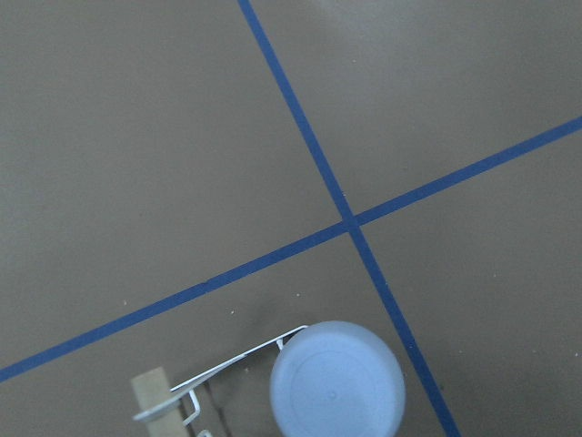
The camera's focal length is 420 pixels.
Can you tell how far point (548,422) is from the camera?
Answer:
It's 31.3 cm away.
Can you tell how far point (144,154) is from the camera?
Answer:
It's 38.0 cm away.
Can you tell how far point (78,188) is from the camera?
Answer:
It's 37.9 cm away.
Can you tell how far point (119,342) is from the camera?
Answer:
It's 35.1 cm away.
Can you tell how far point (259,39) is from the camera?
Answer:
It's 39.1 cm away.
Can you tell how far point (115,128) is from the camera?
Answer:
It's 38.7 cm away.
